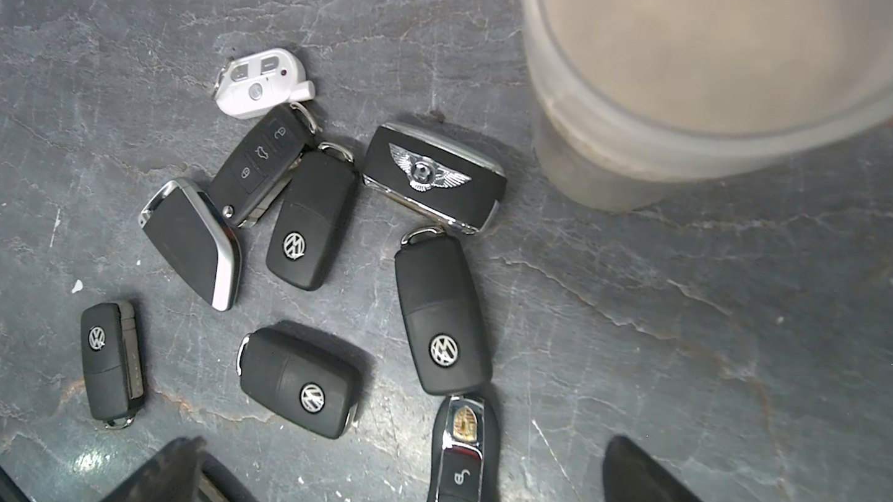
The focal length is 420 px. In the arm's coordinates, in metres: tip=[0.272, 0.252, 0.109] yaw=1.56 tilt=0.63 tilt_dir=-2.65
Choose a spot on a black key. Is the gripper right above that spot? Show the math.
Black key: at (316, 206)
Where the gripper would land: (470, 355)
Gap right in the image ≈ -0.076 m
Gap up in the image ≈ 0.060 m
Image right, in the arm's axes = (cos(yaw), sin(yaw)) = (cos(1.56), sin(1.56)) = (0.011, 1.000)
Image up, in the arm's axes = (-sin(yaw), cos(yaw)) = (-1.000, 0.011)
Move = gap right · image right + gap up · image up = -0.076 · (0.011, 1.000) + 0.060 · (-1.000, 0.011) = (-0.061, -0.075) m
New position = tip + move = (0.272, 0.252) + (-0.061, -0.075) = (0.211, 0.177) m
Length of the move = √((-0.061)² + (-0.075)²) = 0.097 m
Lined up (within 0.02 m)? 0.097 ≥ 0.02, so no
